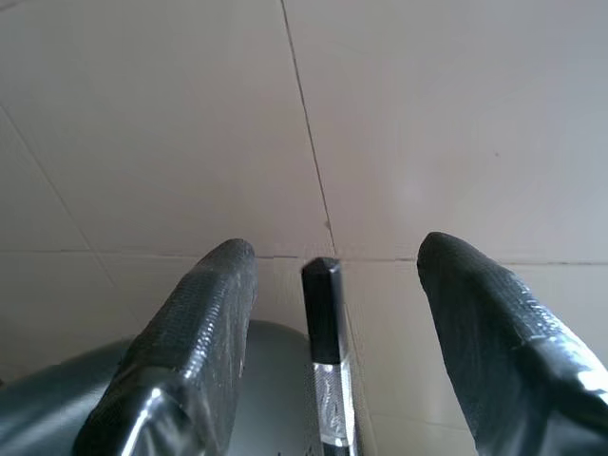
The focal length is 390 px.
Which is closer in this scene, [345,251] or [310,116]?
[310,116]

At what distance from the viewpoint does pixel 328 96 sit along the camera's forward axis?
0.24 m

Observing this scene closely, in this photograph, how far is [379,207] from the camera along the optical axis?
11.04 inches

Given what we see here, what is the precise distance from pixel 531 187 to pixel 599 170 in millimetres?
35

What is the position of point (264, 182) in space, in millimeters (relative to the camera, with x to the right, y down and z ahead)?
(-29, -30, 285)

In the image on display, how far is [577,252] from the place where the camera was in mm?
258

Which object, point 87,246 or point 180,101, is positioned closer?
point 180,101

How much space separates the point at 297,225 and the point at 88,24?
0.20 m

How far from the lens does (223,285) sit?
0.07 meters

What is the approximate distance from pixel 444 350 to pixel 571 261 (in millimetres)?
236

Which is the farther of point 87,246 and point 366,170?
point 87,246

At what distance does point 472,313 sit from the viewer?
70 millimetres

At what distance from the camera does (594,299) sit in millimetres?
276

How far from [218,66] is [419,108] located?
12.9cm

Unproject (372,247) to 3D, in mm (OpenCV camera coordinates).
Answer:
(54, 19, 303)

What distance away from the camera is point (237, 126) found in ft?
0.87

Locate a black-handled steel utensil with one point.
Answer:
(323, 313)

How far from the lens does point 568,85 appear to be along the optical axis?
201 mm
